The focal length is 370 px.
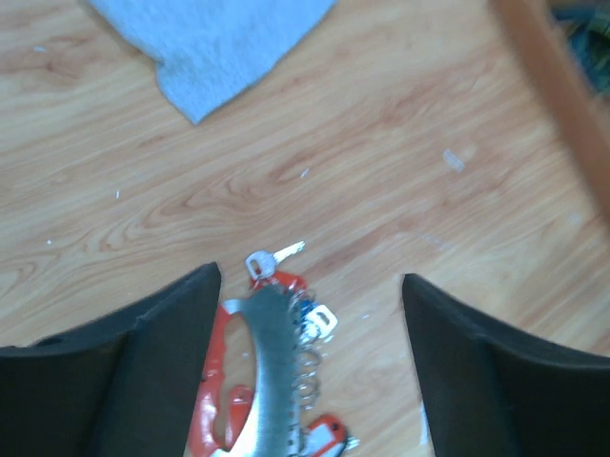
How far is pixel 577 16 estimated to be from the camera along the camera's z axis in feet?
1.270

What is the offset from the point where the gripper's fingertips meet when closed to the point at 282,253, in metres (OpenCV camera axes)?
(-0.024, 0.001, 0.179)

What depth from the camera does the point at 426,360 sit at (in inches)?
4.80

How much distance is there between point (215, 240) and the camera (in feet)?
1.057

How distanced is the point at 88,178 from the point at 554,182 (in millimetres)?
459

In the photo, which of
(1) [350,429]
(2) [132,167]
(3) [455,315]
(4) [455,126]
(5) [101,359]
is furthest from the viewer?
(4) [455,126]

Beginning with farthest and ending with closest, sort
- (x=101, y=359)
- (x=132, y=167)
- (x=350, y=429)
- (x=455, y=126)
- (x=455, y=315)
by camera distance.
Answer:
(x=455, y=126)
(x=132, y=167)
(x=350, y=429)
(x=455, y=315)
(x=101, y=359)

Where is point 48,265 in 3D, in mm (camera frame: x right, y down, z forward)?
(-211, 27, 296)

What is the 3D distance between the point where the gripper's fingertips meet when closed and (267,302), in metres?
0.172

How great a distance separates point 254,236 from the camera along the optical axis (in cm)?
32.8

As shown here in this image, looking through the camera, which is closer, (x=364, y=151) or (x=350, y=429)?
(x=350, y=429)

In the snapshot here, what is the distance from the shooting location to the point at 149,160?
0.331 m

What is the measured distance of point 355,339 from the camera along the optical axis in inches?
12.59

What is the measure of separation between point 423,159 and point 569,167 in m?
0.172

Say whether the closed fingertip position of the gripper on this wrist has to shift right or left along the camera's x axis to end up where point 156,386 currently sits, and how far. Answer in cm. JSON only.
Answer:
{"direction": "left", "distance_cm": 3.9}

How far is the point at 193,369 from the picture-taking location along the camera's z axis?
0.126m

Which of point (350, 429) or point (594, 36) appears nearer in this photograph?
point (350, 429)

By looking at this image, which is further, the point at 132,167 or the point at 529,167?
the point at 529,167

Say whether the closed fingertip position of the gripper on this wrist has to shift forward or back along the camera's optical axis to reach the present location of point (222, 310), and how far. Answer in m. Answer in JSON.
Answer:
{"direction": "forward", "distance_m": 0.157}

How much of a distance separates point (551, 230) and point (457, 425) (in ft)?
1.166

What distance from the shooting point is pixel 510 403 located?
7.1 cm

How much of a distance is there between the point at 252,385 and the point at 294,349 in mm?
43

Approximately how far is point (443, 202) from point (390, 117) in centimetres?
10.3

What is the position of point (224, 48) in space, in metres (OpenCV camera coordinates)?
(-0.081, -0.173, 0.347)

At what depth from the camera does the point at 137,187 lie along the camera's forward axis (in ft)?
1.060

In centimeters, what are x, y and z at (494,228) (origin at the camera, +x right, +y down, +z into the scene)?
(18.3, -0.4, 36.9)

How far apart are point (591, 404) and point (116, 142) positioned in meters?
0.366
